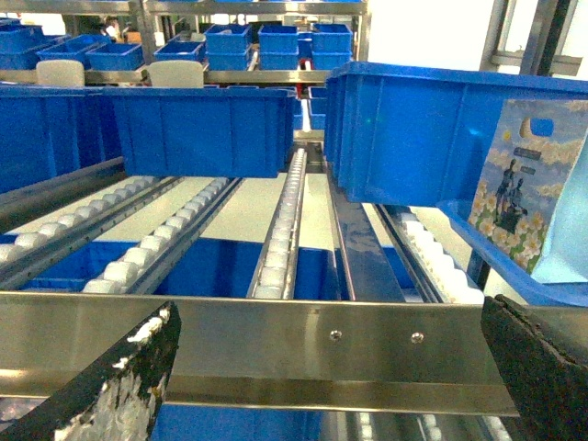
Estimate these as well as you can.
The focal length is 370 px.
Tell me if pixel [255, 312] is farther away than pixel [554, 24].
=> no
Looking at this photo, is pixel [54, 408] or pixel [264, 247] farther from where the picture was taken?
=> pixel [264, 247]
How far back from the lens is pixel [400, 193] in cm?
=> 48.2 cm
What's the z-distance of pixel [514, 363] from the camera in cm?
=> 9.1 cm
Tell me the distance from the viewpoint to pixel [450, 221]. Use cm.
=> 41.8 cm
